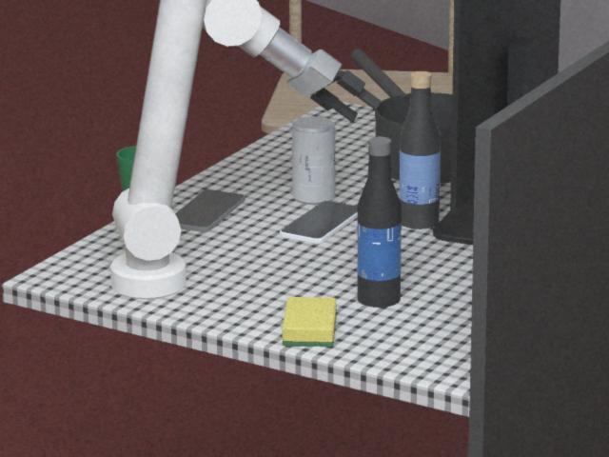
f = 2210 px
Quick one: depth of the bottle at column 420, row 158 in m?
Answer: 3.24 m
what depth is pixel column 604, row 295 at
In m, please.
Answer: 3.04 m
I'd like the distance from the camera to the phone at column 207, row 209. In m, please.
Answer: 3.34 m
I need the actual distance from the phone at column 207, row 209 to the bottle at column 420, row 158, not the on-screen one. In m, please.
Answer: 0.34 m
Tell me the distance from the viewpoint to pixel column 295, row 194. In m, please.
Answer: 3.38 m
